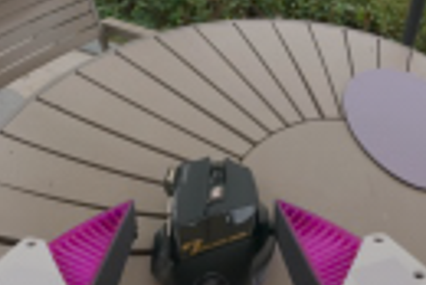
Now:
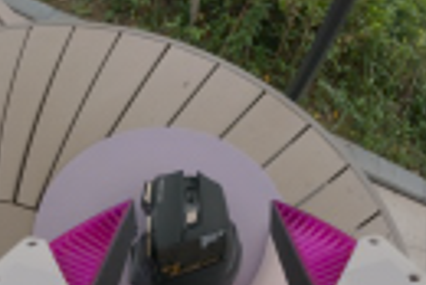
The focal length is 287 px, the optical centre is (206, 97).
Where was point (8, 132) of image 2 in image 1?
[284, 80]
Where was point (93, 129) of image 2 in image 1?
[341, 73]
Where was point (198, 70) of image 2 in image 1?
[371, 42]
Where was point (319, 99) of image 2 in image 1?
hidden
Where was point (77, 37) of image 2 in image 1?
[281, 28]
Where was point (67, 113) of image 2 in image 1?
[318, 66]
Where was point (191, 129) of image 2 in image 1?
[391, 70]
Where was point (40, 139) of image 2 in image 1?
[313, 80]
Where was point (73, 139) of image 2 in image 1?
[334, 78]
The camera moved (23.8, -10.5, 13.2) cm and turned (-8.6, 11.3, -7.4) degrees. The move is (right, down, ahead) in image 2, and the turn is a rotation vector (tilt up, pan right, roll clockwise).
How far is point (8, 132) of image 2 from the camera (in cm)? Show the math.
Same point in image 1: (284, 80)
Lens distortion: too large to triangulate
Depth by eye ~ 24.1 cm
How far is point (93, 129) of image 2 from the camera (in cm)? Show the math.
Same point in image 1: (341, 73)
Lens distortion: too large to triangulate
Depth by eye ~ 27.3 cm
